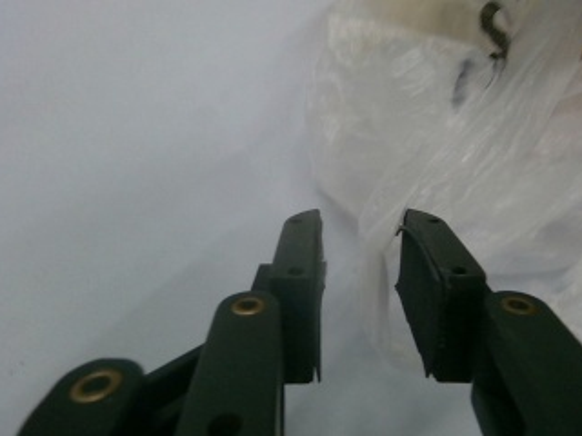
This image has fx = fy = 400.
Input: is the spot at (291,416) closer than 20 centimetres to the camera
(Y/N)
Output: Y
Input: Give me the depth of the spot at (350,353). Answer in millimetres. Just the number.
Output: 127
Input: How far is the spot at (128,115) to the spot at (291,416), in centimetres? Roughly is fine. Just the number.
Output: 14
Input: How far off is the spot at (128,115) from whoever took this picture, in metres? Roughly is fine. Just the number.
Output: 0.18
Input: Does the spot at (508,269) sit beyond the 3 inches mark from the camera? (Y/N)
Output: Y
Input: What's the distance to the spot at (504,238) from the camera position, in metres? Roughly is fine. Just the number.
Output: 0.15
